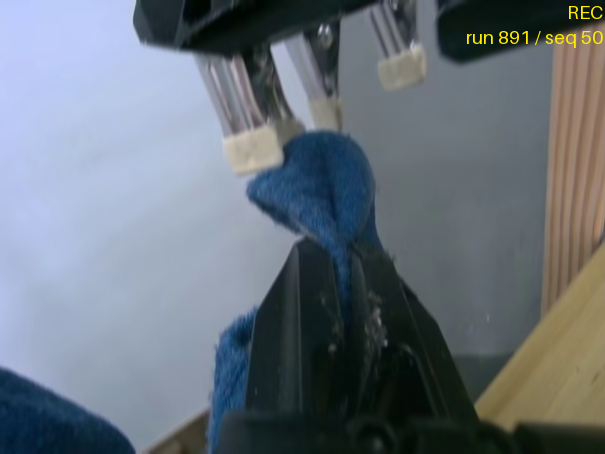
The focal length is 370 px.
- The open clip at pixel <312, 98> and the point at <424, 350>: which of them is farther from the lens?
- The open clip at pixel <312, 98> is the farther one.
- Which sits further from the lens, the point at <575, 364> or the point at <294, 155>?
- It's the point at <575, 364>.
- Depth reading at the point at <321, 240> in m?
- It's about 0.084 meters away.
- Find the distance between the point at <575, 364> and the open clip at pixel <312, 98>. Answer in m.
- Approximately 0.254 meters.
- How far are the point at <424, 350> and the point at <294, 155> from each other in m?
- Roughly 0.055 meters.
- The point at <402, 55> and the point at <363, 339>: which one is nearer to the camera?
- That would be the point at <363, 339>.
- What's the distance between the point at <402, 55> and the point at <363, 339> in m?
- Roughly 0.125 meters.
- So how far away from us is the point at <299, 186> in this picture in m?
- Around 0.092 meters.
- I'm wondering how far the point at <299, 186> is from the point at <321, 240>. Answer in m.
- Close to 0.016 meters.
